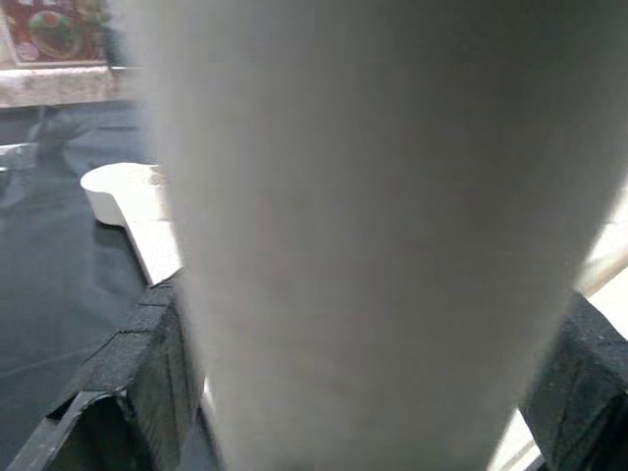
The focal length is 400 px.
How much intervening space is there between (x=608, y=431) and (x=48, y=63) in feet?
3.792

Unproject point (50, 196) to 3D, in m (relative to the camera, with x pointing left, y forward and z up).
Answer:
(0.276, 0.415, 0.036)

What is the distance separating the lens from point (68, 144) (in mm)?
536

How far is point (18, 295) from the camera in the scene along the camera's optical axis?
0.290 metres

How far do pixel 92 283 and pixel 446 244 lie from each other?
0.318 m

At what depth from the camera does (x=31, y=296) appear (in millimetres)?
289

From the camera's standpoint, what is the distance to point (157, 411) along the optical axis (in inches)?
2.63

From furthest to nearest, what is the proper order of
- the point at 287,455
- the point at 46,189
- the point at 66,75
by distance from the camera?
the point at 66,75 → the point at 46,189 → the point at 287,455

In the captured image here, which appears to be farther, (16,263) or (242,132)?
(16,263)

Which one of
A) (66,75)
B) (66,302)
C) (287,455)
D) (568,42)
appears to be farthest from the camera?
(66,75)

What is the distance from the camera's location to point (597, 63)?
0.130ft

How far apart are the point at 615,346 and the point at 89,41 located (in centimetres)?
112.1

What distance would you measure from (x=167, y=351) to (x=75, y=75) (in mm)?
1071

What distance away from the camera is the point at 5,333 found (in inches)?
10.26

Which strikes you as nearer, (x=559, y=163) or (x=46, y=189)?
(x=559, y=163)

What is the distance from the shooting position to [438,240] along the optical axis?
0.046 metres

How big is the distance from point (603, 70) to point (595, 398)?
0.051 m

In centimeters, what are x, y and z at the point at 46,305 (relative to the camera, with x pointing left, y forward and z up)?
(19.1, 28.2, -5.4)

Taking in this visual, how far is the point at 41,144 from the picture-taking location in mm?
536

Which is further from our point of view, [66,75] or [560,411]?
[66,75]

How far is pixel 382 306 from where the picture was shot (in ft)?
0.172

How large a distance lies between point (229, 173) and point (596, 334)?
6.7 cm

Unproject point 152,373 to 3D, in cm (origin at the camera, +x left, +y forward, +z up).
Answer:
(2.7, 6.6, -2.4)
